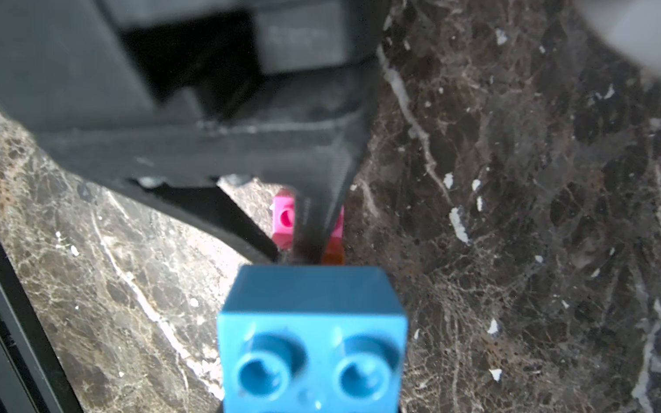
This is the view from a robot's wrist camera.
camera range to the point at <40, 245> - 0.150 m
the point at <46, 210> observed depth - 0.146 m
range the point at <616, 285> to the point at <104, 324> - 0.281 m
